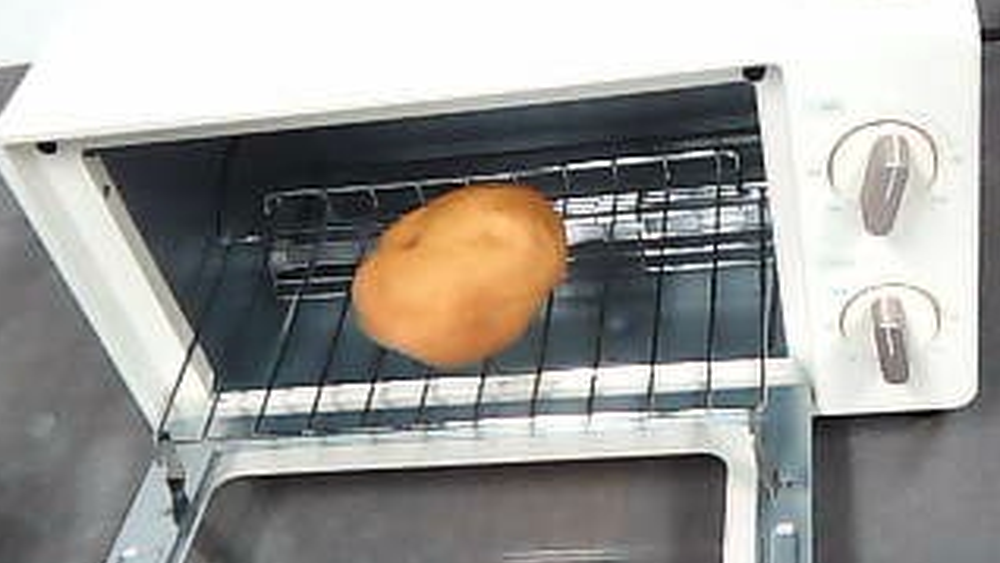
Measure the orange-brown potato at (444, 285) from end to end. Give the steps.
Real span ≈ 8.6 cm
Edges: (363, 326), (560, 228)
Span in pixels = √((560 - 363)² + (326 - 228)²) = 220 px
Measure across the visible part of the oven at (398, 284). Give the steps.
Real span ≈ 35.6 cm
Edges: (79, 303), (974, 250)
Span in pixels = √((974 - 79)² + (303 - 250)²) = 897 px
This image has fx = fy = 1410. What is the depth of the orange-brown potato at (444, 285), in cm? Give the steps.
Depth = focal length · real span / span in pixels = 1410 · 8.6 / 220 = 55.1 cm
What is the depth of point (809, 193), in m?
0.503
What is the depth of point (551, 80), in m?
0.479
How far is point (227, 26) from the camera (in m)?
0.545
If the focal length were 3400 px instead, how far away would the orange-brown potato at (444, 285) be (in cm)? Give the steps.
Depth = focal length · real span / span in pixels = 3400 · 8.6 / 220 = 132.9 cm
